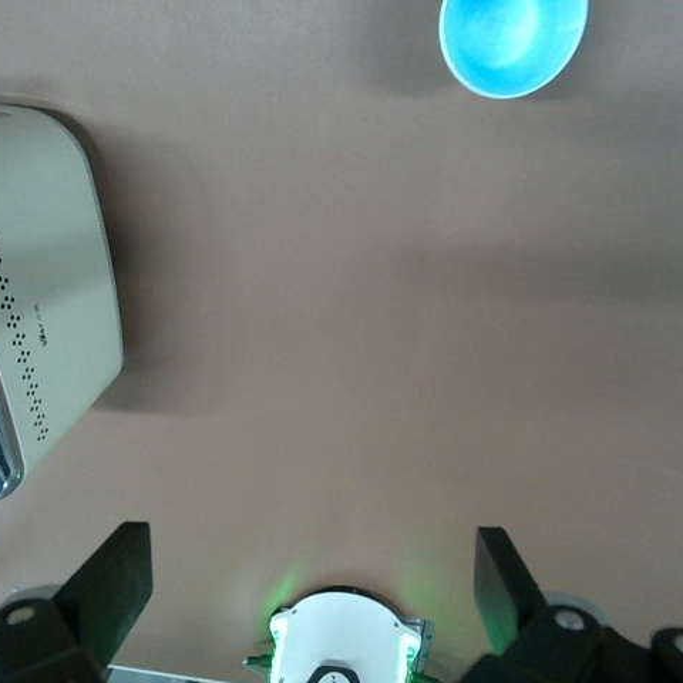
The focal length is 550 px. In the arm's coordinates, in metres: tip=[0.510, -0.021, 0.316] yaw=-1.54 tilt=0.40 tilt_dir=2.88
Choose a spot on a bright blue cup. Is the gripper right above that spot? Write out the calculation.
Bright blue cup: at (507, 49)
Going straight down, the gripper lands at: (381, 246)
Offset right in the image ≈ 0.085 m
Offset up in the image ≈ 0.141 m
Image right, in the arm's axes = (cos(yaw), sin(yaw)) = (cos(-1.54), sin(-1.54)) = (0.031, -1.000)
Image up, in the arm's axes = (-sin(yaw), cos(yaw)) = (1.000, 0.031)
Move = offset right * image right + offset up * image up = 0.085 * (0.031, -1.000) + 0.141 * (1.000, 0.031) = (0.144, -0.081) m
New position = tip + move = (0.510, -0.021) + (0.144, -0.081) = (0.654, -0.102) m
Distance to move = sqrt(0.144^2 + (-0.081)^2) = 0.165 m
Lined up (within 0.02 m)? 0.165 >= 0.02, so no
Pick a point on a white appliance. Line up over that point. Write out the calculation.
White appliance: at (4, 319)
Going straight down, the gripper lands at: (381, 246)
Offset right in the image ≈ -0.226 m
Offset up in the image ≈ -0.005 m
Image right, in the arm's axes = (cos(yaw), sin(yaw)) = (cos(-1.54), sin(-1.54)) = (0.031, -1.000)
Image up, in the arm's axes = (-sin(yaw), cos(yaw)) = (1.000, 0.031)
Move = offset right * image right + offset up * image up = -0.226 * (0.031, -1.000) + (-0.005) * (1.000, 0.031) = (-0.012, 0.226) m
New position = tip + move = (0.510, -0.021) + (-0.012, 0.226) = (0.498, 0.205) m
Distance to move = sqrt((-0.012)^2 + 0.226^2) = 0.226 m
Lined up before moving (within 0.02 m)? 0.226 >= 0.02, so no
